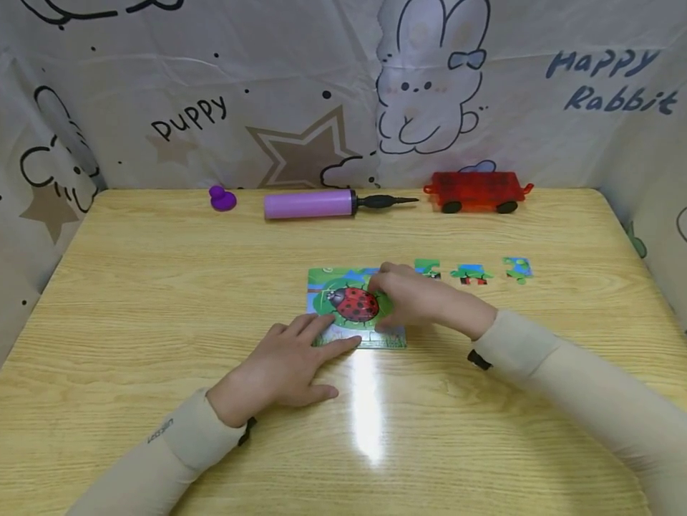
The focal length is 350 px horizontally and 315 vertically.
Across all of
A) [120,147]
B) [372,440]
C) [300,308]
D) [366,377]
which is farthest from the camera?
[120,147]

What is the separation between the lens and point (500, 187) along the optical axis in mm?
679

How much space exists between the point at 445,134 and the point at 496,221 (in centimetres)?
20.1

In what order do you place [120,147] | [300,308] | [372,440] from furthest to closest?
[120,147] → [300,308] → [372,440]

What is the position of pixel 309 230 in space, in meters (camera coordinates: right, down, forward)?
(-0.063, -0.056, 0.647)

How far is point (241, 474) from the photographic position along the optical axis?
422 millimetres

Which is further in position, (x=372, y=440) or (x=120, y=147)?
(x=120, y=147)

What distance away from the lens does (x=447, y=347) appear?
522 mm

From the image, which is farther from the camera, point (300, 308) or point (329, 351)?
point (300, 308)

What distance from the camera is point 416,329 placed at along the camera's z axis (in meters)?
0.534

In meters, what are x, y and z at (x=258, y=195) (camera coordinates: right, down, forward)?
(-0.173, -0.140, 0.705)

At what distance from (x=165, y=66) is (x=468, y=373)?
25.76 inches

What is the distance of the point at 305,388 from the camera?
0.409 m

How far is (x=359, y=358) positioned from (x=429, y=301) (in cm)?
14.8

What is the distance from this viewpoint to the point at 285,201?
619mm

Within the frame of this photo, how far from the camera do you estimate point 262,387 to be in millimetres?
368

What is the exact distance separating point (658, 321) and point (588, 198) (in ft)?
0.893

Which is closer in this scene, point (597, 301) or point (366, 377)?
point (366, 377)

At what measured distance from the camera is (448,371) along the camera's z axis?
1.638 ft

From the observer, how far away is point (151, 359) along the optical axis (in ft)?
1.636

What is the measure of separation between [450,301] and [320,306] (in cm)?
20.8

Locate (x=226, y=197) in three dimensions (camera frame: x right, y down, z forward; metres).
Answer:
(-0.224, -0.128, 0.665)

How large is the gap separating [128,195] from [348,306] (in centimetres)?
50.6
